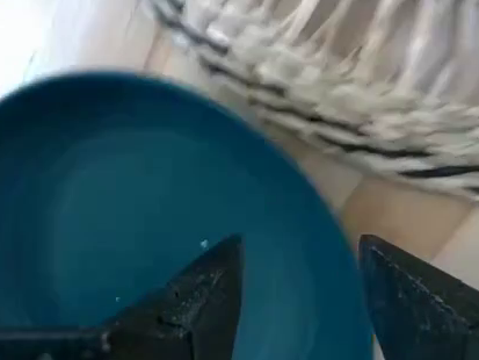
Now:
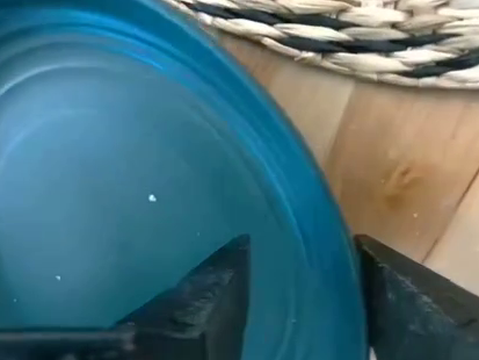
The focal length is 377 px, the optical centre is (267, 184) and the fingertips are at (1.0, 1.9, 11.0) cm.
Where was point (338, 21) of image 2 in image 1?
[356, 131]
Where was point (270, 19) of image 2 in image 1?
[307, 120]
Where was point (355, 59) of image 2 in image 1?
[367, 158]
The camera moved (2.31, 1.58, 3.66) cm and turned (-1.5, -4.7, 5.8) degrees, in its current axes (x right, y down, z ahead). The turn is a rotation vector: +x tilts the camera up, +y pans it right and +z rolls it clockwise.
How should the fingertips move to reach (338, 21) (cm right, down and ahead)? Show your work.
Match in image 1: (356, 131)
Lens distortion: small
Corrected for the turn = (356, 131) rotated by (1.5, 4.7, -5.8) degrees = (383, 109)
Shift in y = 109 - 21 = 88 px
Pixels from centre = 109 - 184 = -75 px
Depth = (focal length × move down - pixels from centre × move ahead) / shift = (377 × 1.58 - (-75) × 3.66) / 88 = (595.66 - (-274.5)) / 88 = 870.16 / 88 = 9.9 cm
Right of the camera = (x - centre x) × depth / focal length = (338 - 267) × 9.9 / 377 = 1.9 cm
Down from the camera = (y - centre y) × depth / focal length = (21 - 184) × 9.9 / 377 = -4.3 cm
From the fingertips = (right, down, depth) - fingertips = (1.9, -4.3, 9.9) - (1.0, 1.9, 11.0) = (0.9, -6.2, -1.1) cm
Would closing now pinch that exact spot? no
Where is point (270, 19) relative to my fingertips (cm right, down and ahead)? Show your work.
Match in image 1: (307, 120)
Lens distortion: small
Corrected for the turn = (307, 120) rotated by (1.5, 4.7, -5.8) degrees = (332, 104)
Shift in y = 104 - 19 = 85 px
Pixels from centre = 104 - 184 = -80 px
Depth = (focal length × move down - pixels from centre × move ahead) / shift = (377 × 1.58 - (-80) × 3.66) / 85 = (595.66 - (-292.8)) / 85 = 888.46 / 85 = 10.5 cm
Right of the camera = (x - centre x) × depth / focal length = (270 - 267) × 10.5 / 377 = 0.1 cm
Down from the camera = (y - centre y) × depth / focal length = (19 - 184) × 10.5 / 377 = -4.6 cm
From the fingertips = (right, down, depth) - fingertips = (0.1, -4.6, 10.5) - (1.0, 1.9, 11.0) = (-0.9, -6.5, -0.5) cm
Would closing now pinch that exact spot? no
